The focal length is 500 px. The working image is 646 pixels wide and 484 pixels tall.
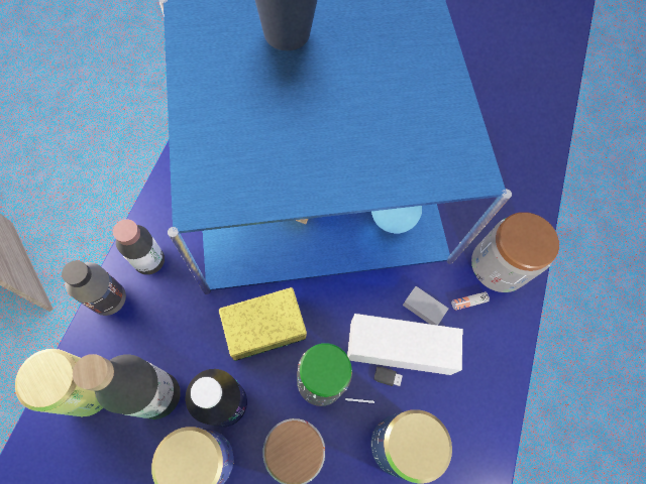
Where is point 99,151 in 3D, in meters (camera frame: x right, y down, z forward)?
(-0.819, -0.331, 1.821)

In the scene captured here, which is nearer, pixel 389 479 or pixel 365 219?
pixel 389 479

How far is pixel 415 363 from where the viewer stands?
0.634 metres

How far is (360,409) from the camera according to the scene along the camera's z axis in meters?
0.657

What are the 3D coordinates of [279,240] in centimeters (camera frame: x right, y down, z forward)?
(-6.4, -0.2, 73.4)

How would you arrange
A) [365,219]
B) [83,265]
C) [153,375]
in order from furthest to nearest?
[365,219], [83,265], [153,375]

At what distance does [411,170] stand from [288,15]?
0.215 m

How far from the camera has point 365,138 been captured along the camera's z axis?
0.561m

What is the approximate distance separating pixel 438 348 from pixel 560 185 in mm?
357

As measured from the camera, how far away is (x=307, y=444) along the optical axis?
0.549 metres

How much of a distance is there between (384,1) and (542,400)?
136.9cm

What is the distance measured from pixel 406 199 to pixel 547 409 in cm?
131.9

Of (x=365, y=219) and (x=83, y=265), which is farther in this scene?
(x=365, y=219)

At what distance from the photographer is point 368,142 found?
560mm

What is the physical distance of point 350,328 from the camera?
0.691 metres

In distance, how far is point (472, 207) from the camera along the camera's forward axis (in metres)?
0.777

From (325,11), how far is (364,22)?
5.2 centimetres

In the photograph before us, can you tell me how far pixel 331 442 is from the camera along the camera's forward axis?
2.101 feet

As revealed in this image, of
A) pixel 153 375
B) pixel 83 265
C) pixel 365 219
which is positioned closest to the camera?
pixel 153 375

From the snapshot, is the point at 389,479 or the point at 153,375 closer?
the point at 153,375

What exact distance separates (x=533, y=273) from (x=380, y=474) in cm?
32.0

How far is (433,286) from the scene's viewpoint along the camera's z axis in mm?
725

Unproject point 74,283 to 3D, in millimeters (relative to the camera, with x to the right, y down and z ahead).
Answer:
(-292, 49, 584)
